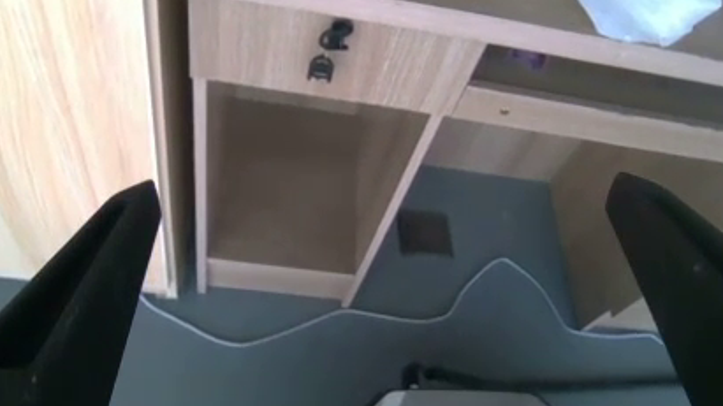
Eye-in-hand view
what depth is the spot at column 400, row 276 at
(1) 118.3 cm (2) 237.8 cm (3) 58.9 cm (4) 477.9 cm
1

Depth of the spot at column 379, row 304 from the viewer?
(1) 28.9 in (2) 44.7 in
2

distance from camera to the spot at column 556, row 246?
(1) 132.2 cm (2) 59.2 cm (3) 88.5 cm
1

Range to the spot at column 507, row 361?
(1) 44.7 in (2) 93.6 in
1

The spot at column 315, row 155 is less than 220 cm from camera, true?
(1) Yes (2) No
1

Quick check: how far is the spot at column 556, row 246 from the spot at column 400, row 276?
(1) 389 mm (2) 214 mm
1

